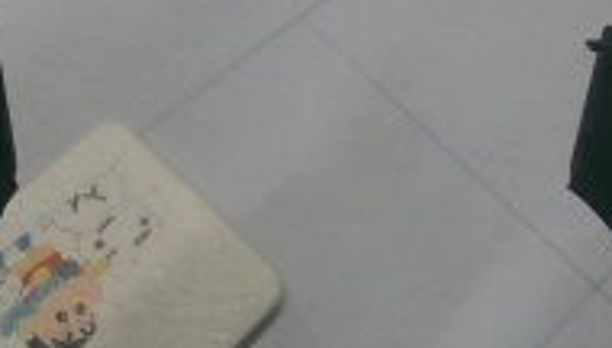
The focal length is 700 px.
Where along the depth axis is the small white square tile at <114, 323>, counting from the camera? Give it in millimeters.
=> It's 140 millimeters away.
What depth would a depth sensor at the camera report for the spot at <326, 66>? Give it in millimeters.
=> Its depth is about 171 millimeters.
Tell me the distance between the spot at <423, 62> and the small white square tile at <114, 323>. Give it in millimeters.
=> Approximately 94 millimeters.
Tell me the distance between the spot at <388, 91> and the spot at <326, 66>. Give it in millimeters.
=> Around 16 millimeters, point to point.
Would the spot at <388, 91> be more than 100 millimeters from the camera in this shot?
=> Yep
